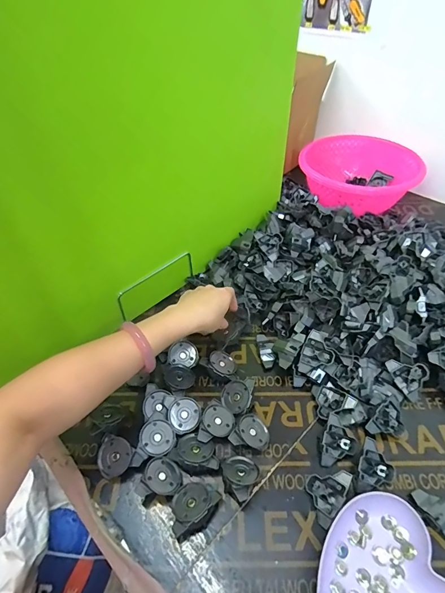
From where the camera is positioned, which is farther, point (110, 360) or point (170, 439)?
point (170, 439)

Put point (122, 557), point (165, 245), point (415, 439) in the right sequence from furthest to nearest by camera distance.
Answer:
point (165, 245)
point (415, 439)
point (122, 557)

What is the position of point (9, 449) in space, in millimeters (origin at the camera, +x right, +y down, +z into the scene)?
(-178, 128, 294)

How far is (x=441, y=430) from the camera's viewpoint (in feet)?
1.495

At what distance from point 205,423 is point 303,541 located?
0.539 feet

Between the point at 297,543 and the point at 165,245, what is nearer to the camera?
the point at 297,543

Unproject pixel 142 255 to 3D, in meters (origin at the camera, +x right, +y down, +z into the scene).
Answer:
(-0.128, -0.065, 0.559)

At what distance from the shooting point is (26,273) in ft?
1.428

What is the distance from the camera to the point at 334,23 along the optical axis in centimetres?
74.9

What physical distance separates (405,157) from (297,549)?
0.813m

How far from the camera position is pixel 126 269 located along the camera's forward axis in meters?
0.549

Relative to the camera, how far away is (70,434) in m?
0.455

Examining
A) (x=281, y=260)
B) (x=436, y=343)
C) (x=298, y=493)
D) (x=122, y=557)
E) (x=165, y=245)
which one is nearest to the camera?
(x=122, y=557)

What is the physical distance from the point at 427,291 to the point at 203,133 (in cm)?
42.5

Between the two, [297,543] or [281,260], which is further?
[281,260]

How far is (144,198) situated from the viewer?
508mm

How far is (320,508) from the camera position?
0.394 meters

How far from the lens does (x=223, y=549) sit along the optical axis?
1.225ft

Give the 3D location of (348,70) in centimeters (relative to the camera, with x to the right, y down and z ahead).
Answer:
(28.0, -50.2, 78.2)

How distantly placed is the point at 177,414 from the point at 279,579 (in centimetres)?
20.4

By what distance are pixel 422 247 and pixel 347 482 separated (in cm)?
43.3

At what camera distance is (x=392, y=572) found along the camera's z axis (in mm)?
353

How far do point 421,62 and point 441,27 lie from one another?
0.194ft
